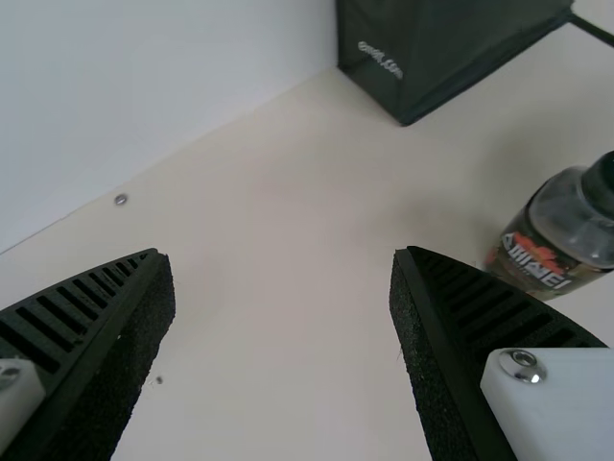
Question: In terms of depth, which comes first from the camera: point [269, 143] or point [583, 240]?
Answer: point [583, 240]

Question: Compare the depth of point [160, 446] and point [488, 204]. Which is farther?
Answer: point [488, 204]

Question: Could you work out the distance between point [269, 143] and point [373, 390] in cm? No need to be exact. Just the number.
Answer: 29

Question: Am I right that point [507, 405] is closer to the camera than point [373, 390], or not? Reply YES or NO.
Answer: YES.

Question: Between point [160, 446] and point [507, 405], what's the distance in cm? No need to be exact. Just the number.
Answer: 34

Question: What's the spatial distance between point [583, 240] and point [62, 199] in cm? No need to be exact. Just the number.
Answer: 47

Question: For this image, determine the depth of point [62, 199]. (Unit: cm) No need to be exact. Just the number.
Answer: 40

